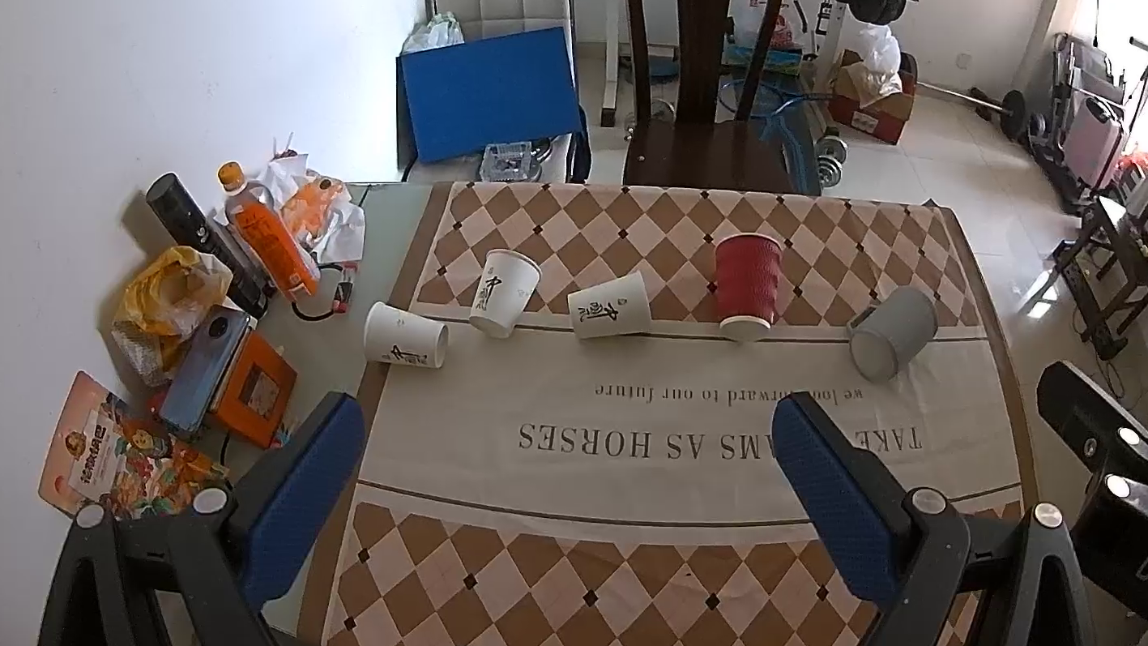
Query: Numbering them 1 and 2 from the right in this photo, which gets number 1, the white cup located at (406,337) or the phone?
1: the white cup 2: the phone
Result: 1
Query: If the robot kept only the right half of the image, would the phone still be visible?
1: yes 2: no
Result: 2
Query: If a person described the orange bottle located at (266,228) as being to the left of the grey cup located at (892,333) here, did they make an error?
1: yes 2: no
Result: 2
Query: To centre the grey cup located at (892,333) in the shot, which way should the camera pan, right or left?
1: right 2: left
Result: 1
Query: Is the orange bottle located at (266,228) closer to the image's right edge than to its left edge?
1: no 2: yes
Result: 1
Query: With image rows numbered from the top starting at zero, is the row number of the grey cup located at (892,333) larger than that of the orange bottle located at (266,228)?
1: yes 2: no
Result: 1
